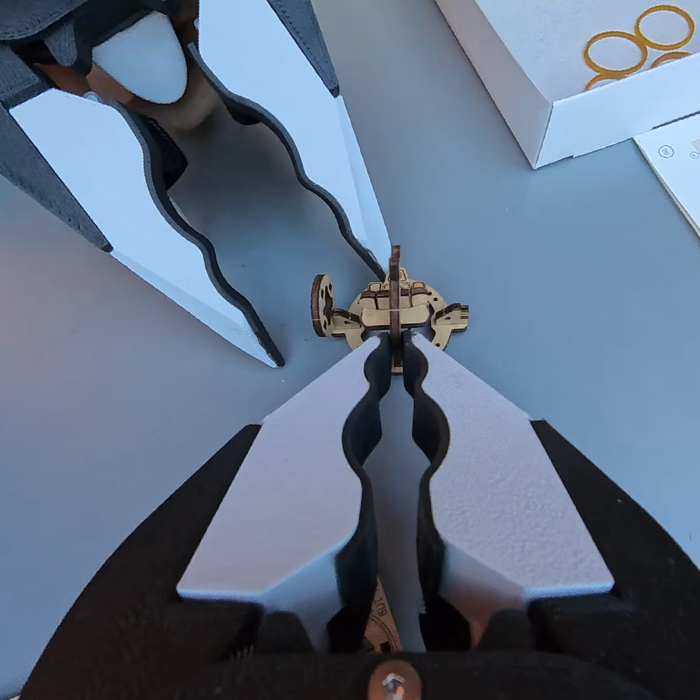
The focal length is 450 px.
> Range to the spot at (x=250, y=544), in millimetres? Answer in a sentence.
The estimated depth of the spot at (x=250, y=544) from the camera is 71 millimetres.
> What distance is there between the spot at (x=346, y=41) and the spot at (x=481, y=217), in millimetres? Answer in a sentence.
Measured point to point, the spot at (x=346, y=41) and the spot at (x=481, y=217) are 123 millimetres apart.
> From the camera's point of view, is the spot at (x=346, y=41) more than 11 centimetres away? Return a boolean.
true
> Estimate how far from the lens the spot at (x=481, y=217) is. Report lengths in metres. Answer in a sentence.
Looking through the camera, the spot at (x=481, y=217) is about 0.189 metres away.
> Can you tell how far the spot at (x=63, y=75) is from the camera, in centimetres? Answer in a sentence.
In camera coordinates, the spot at (x=63, y=75) has a depth of 15.4 centimetres.
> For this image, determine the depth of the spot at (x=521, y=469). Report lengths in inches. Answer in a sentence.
The spot at (x=521, y=469) lies at roughly 3.1 inches from the camera.
